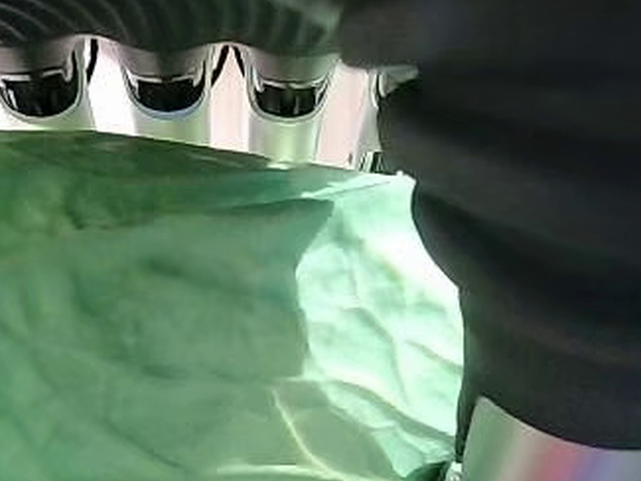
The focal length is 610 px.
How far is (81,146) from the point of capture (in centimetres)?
11.4

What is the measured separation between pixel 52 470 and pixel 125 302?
0.095 feet

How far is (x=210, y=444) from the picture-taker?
94 millimetres

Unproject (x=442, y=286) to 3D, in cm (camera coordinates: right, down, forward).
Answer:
(2.2, 0.9, 11.6)

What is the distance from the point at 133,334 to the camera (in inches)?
3.71

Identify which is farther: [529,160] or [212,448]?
[212,448]

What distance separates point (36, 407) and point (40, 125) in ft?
0.186

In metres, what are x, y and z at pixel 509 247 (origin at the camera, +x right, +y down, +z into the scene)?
(0.018, 0.001, 0.065)

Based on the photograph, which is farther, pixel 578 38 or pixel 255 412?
pixel 255 412

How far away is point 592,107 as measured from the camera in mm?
54

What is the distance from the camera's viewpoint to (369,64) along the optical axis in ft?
0.228

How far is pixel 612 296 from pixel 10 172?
0.308 ft

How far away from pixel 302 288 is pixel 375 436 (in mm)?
28

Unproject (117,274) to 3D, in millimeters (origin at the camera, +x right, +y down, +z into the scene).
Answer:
(-32, 5, 96)

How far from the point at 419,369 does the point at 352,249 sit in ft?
0.079

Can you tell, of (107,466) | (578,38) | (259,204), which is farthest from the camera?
(259,204)

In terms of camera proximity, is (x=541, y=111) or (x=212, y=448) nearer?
(x=541, y=111)

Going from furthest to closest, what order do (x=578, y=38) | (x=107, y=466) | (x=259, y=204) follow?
(x=259, y=204) > (x=107, y=466) > (x=578, y=38)

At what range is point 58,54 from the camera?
0.349ft

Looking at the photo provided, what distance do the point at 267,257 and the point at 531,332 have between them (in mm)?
49

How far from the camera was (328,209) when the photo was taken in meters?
0.112

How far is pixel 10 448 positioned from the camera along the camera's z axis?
8.5cm

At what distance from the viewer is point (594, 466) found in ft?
0.249
